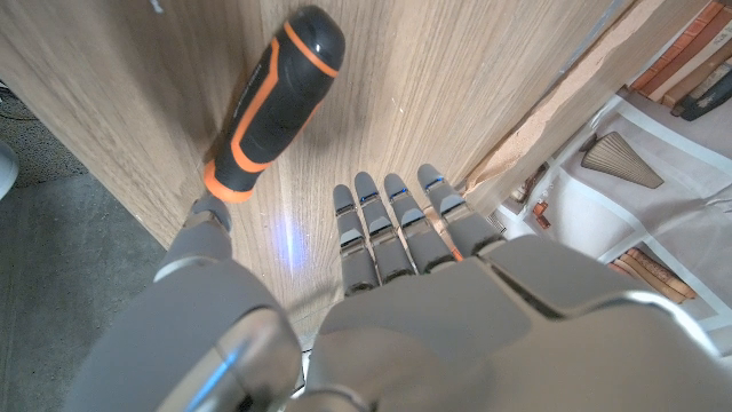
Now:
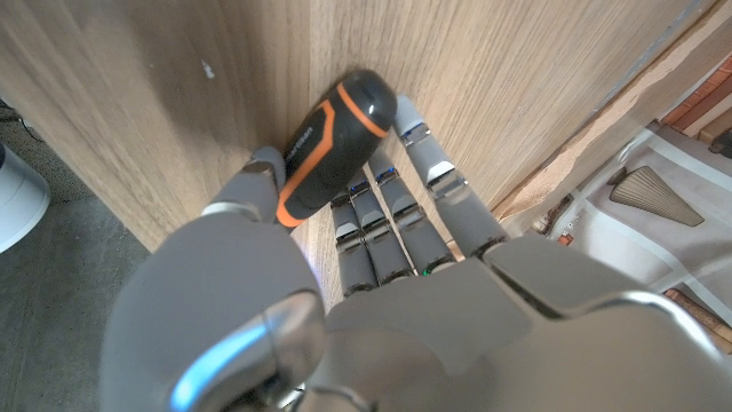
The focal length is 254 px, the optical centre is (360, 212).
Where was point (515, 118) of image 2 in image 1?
[480, 75]
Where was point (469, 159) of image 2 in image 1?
[438, 118]
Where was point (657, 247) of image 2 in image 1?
[621, 210]
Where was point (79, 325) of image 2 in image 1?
[66, 306]
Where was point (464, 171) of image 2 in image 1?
[435, 130]
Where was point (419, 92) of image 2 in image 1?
[377, 40]
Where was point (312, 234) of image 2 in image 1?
[285, 190]
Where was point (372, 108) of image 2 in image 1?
[319, 45]
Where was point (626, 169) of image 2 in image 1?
[596, 136]
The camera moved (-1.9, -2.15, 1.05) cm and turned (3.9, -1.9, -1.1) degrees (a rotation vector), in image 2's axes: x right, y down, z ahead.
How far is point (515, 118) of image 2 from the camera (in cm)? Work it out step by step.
Same point in image 1: (480, 75)
Lens distortion: small, but non-square pixels can throw off triangulation
Depth ≈ 24.1 cm
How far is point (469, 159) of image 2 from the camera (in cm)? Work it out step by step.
Same point in image 1: (438, 118)
Lens distortion: small, but non-square pixels can throw off triangulation
Depth ≈ 26.1 cm
